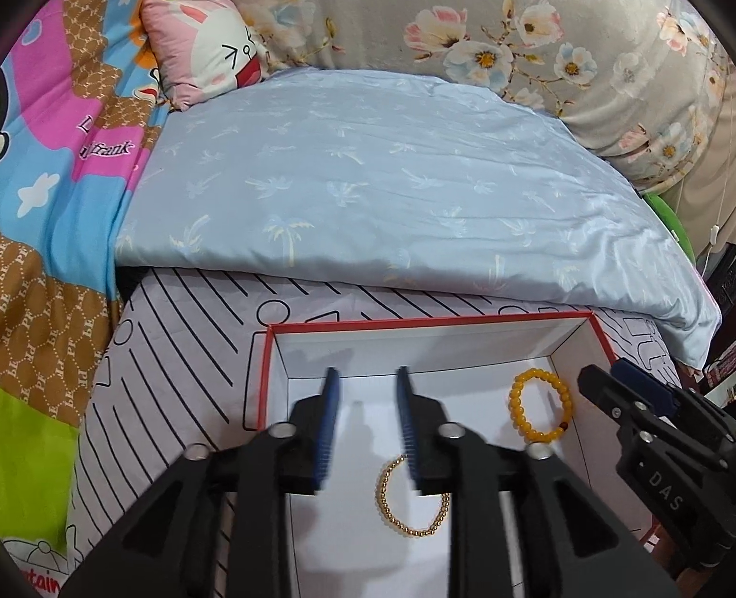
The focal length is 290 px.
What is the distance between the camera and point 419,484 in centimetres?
6.6

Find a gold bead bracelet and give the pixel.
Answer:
(404,518)

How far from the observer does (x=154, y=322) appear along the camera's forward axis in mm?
197

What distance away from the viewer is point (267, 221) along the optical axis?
23.1 centimetres

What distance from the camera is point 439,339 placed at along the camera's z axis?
0.169m

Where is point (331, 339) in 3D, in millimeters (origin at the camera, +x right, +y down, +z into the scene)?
(-20, 22, 156)

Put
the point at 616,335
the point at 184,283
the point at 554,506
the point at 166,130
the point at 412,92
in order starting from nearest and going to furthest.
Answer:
the point at 554,506, the point at 184,283, the point at 616,335, the point at 166,130, the point at 412,92

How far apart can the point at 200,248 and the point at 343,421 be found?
0.176m

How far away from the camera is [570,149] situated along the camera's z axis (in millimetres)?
638

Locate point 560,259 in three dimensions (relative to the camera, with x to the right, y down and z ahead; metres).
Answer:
(0.199, -0.041, 0.252)

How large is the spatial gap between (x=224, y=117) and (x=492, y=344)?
538 mm

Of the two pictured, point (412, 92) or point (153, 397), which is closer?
point (153, 397)

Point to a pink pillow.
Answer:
(201, 49)

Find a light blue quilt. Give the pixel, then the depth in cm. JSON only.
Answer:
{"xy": [390, 181], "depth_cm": 29.7}

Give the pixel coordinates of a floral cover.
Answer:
[556, 53]

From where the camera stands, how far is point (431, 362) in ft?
0.629

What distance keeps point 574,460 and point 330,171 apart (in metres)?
0.361

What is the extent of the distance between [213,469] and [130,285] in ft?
0.860

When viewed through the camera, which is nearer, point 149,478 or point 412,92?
point 149,478

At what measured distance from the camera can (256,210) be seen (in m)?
0.240

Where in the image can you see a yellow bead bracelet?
[540, 404]

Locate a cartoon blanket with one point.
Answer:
(44, 205)

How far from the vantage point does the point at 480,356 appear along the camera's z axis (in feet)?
0.642
